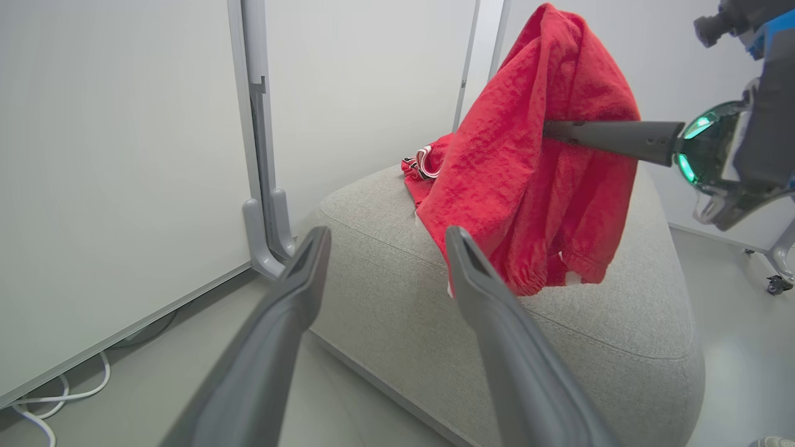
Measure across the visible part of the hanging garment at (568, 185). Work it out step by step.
Physical span ~ 13.2 cm
Endpoints: (473, 103), (621, 232)
Apparent span = sqrt((621 - 473)**2 + (232 - 103)**2) = 196 px
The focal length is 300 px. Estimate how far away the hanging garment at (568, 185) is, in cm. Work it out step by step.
Depth = focal length * physical span / apparent span = 300 * 13.2 / 196 = 20.2 cm
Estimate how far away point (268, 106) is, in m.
0.67
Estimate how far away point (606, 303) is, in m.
0.32
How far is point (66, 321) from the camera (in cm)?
46.4
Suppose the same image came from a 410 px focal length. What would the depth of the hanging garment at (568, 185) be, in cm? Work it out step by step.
Depth = focal length * physical span / apparent span = 410 * 13.2 / 196 = 27.6 cm
